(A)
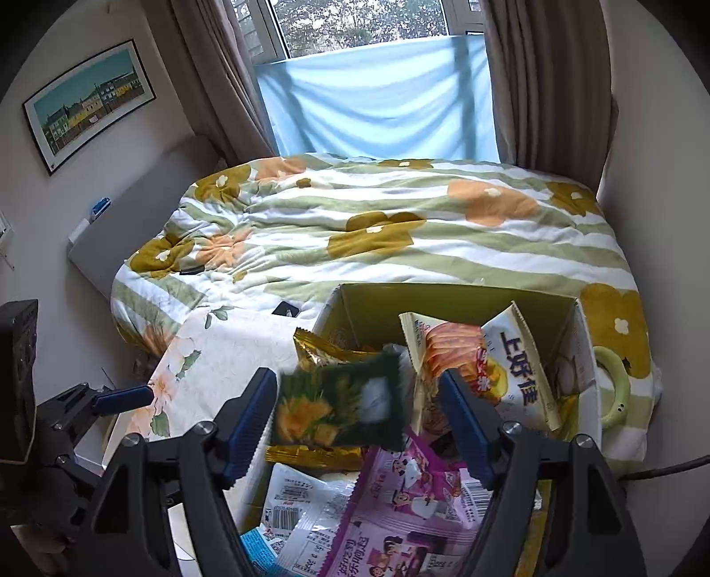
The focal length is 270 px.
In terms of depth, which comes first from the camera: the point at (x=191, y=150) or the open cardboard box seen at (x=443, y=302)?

The open cardboard box seen at (x=443, y=302) sits closer.

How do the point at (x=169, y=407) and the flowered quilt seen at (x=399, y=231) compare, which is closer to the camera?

The point at (x=169, y=407) is closer to the camera.

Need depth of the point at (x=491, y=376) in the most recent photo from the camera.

Its depth is about 0.168 meters.

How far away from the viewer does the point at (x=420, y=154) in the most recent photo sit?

Roughly 1.267 meters from the viewpoint.

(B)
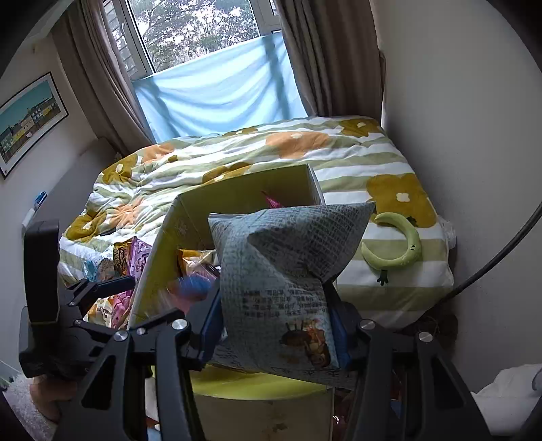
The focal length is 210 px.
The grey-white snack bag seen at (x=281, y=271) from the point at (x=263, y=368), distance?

They're about 0.049 meters apart.

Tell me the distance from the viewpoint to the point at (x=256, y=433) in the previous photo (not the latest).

0.084 meters from the camera.

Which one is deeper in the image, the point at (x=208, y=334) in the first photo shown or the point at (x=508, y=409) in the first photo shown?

The point at (x=208, y=334) in the first photo shown.

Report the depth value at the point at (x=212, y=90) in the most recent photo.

That's 1.228 meters.

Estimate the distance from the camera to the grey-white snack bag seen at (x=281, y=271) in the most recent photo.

That's 0.091 meters.

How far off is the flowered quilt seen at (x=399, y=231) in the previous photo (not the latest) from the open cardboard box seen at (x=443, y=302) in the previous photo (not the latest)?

Close to 0.554 meters.

